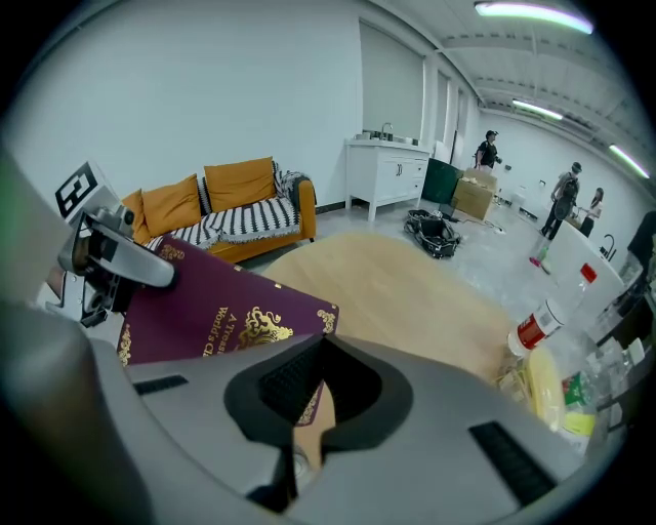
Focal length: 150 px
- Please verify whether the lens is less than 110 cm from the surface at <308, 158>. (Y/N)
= N
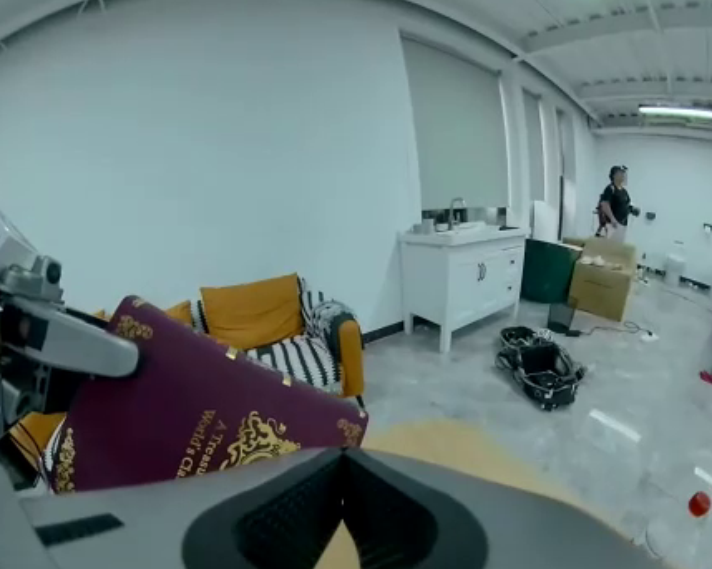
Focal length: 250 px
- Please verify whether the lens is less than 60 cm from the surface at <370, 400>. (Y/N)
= N
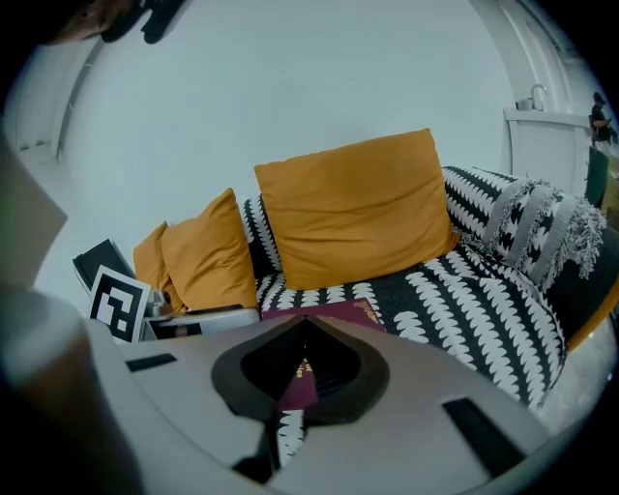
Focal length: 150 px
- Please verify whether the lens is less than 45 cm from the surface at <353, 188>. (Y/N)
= Y
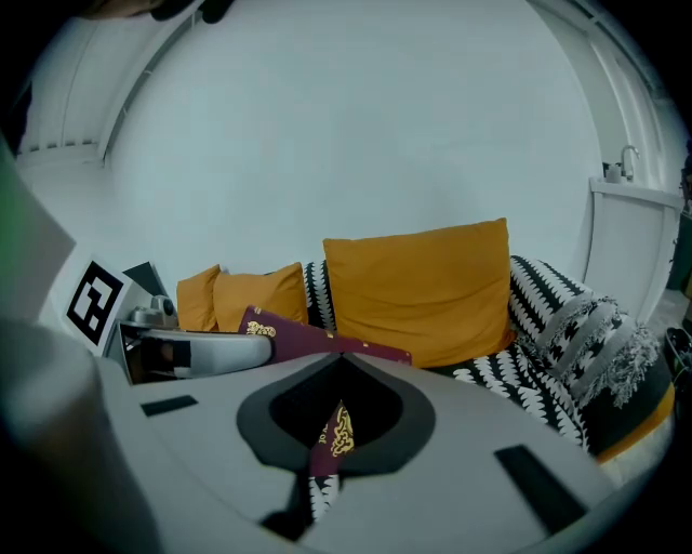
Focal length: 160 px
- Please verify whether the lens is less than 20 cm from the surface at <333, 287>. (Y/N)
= N
